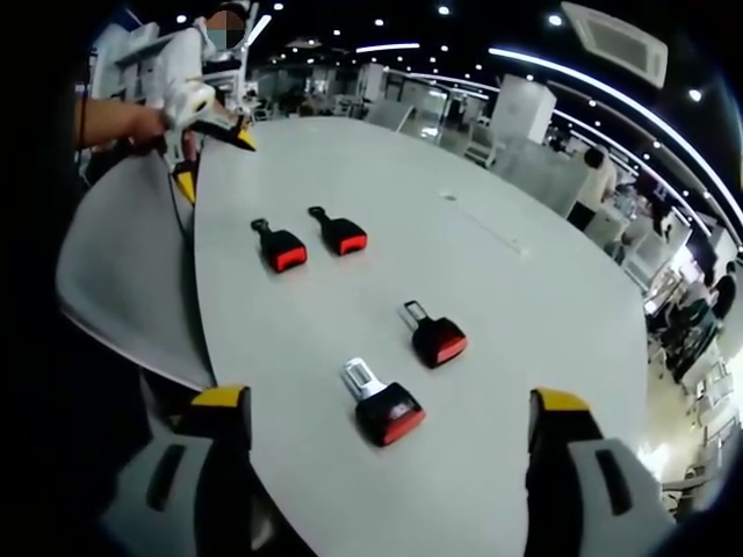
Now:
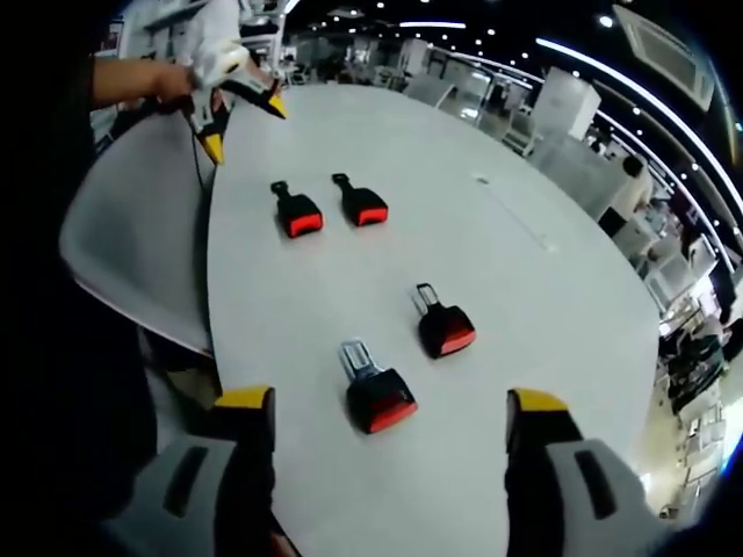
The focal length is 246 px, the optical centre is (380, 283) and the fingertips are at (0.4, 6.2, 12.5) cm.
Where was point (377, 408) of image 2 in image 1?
[387, 421]
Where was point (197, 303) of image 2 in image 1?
[196, 348]
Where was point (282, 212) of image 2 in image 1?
[266, 249]
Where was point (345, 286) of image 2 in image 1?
[336, 312]
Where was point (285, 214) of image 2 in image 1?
[268, 249]
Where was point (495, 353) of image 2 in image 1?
[489, 356]
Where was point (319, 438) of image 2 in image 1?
[335, 456]
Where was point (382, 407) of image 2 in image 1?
[392, 419]
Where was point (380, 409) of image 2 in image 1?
[390, 421]
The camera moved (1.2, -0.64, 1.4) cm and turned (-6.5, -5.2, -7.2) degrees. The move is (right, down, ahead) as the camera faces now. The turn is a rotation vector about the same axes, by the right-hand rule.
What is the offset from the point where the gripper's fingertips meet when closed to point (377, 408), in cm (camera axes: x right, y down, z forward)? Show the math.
Match in image 1: (387, 421)
Lens distortion: too large to triangulate
Depth ≈ 18.0 cm
Right of the camera ≈ -0.2 cm
Down from the camera ≈ 10.1 cm
From the fingertips = (right, down, depth) - fingertips = (-0.2, 10.1, 18.0) - (0.4, 6.2, 12.5) = (-0.6, 3.9, 5.5) cm
Would closing now pinch that exact spot? no
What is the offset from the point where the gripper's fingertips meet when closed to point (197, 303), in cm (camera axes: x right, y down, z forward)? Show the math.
Match in image 1: (196, 348)
Lens distortion: too large to triangulate
Depth ≈ 22.9 cm
Right of the camera ≈ -21.3 cm
Down from the camera ≈ 2.3 cm
From the fingertips = (right, down, depth) - fingertips = (-21.3, 2.3, 22.9) - (0.4, 6.2, 12.5) = (-21.7, -3.9, 10.4) cm
Would closing now pinch that exact spot? no
